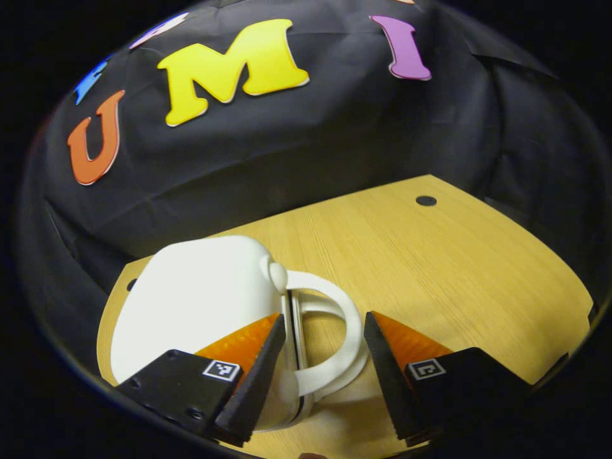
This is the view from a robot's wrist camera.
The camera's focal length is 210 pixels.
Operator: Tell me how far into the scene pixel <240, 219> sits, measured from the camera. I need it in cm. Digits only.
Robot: 52.0
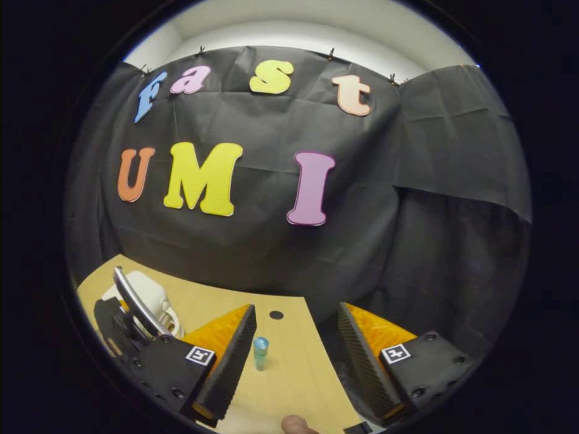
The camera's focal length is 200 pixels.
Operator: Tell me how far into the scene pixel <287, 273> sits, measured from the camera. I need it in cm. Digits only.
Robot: 79.8
